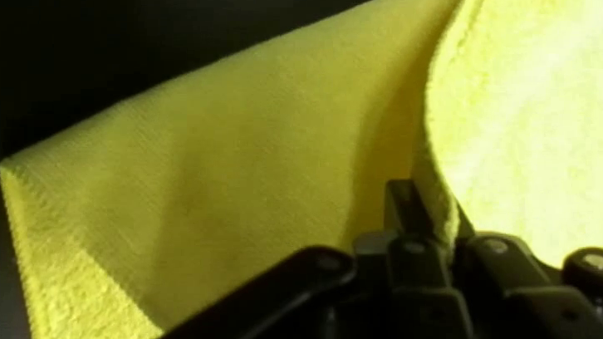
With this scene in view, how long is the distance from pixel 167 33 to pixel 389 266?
13.1 cm

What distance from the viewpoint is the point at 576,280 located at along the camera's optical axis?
122mm

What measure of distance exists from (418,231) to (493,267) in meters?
0.021

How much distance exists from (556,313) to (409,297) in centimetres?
2.3

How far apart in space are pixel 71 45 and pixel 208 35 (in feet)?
0.153

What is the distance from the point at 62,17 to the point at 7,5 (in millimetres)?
17

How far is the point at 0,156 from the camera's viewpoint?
0.205m

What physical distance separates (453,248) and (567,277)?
1.01 inches

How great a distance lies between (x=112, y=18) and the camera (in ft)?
0.681

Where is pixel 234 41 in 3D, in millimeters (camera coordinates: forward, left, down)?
(223, 25, -47)

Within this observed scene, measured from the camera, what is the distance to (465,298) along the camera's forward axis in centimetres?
13.4

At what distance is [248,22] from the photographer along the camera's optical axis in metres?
0.223

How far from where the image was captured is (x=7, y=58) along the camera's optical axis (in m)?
0.200

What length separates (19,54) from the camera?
201 mm

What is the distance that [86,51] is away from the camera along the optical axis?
207 millimetres

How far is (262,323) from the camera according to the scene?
10.2 centimetres

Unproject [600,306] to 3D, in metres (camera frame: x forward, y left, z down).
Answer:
(0.116, -0.057, 0.026)

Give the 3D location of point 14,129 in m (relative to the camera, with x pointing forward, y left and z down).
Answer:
(0.205, 0.096, -0.014)
